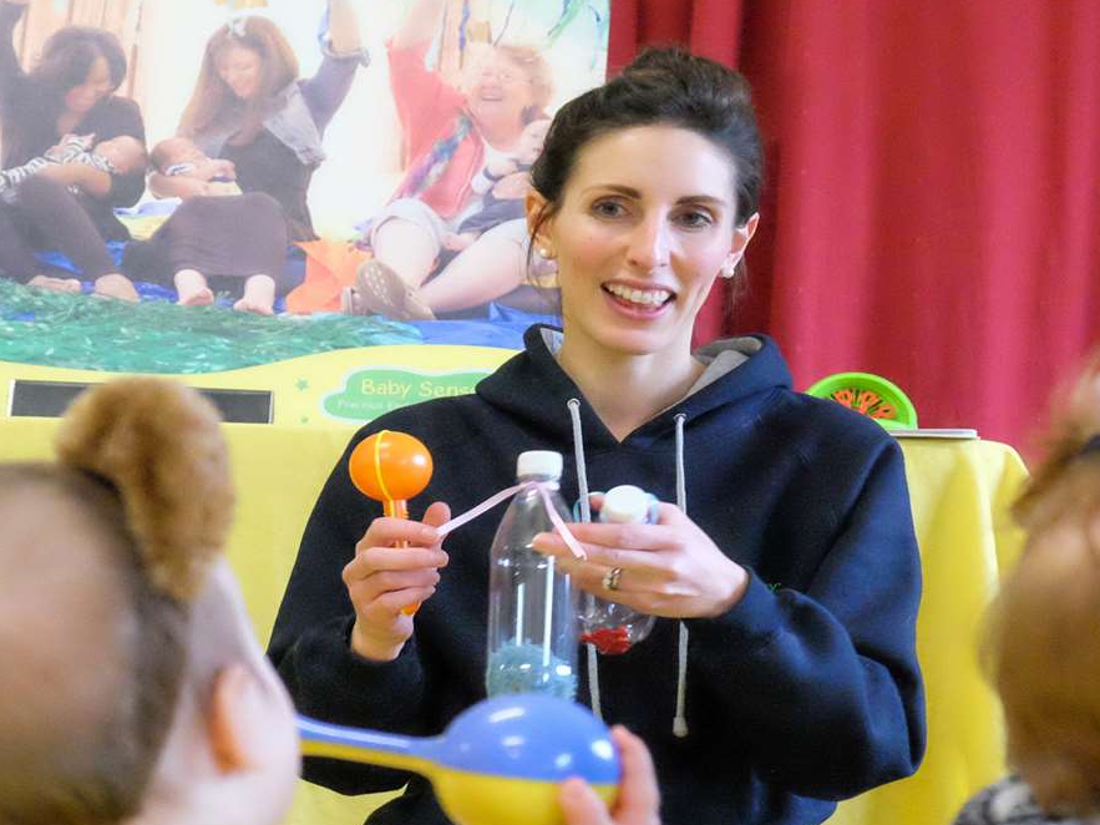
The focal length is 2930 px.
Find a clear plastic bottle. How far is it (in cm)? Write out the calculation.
Position in the image: (530, 590)
Opposite edges: (530, 693), (535, 449)
Size in the image = √((535 − 530)² + (693 − 449)²) = 244 px
Actual size ≈ 19.7 cm
Distance from the camera = focal length × actual size ÷ size in the image = 2930 × 19.7 ÷ 244 = 236.6 cm
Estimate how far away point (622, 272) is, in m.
2.37
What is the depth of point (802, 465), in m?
2.37
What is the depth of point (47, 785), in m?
1.51
